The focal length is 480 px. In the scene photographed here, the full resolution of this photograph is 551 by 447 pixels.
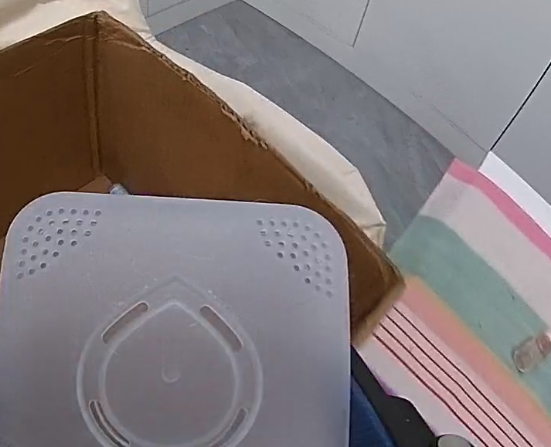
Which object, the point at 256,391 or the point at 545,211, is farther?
the point at 545,211

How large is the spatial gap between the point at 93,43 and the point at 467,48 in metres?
0.962

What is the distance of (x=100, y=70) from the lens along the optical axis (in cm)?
36.3

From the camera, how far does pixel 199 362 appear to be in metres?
0.096

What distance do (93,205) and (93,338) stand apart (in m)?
0.030

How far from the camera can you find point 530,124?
3.348ft

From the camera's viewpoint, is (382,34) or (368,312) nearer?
(368,312)

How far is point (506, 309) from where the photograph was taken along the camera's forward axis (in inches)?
18.74

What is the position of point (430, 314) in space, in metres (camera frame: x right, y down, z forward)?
(0.158, 0.088, 0.452)

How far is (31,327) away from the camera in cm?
9.0

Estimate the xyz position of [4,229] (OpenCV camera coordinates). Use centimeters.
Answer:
(-26.5, 0.6, 41.5)

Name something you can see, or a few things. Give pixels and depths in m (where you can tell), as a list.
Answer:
- square translucent plastic container (167,391): 0.093 m
- small glass vial (534,352)

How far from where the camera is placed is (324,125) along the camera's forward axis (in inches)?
46.89

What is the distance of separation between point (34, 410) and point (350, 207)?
0.365 metres

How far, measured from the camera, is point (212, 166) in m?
0.335

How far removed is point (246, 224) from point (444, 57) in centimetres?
114.8

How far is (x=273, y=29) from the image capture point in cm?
136.8

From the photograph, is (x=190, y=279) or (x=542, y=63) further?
(x=542, y=63)
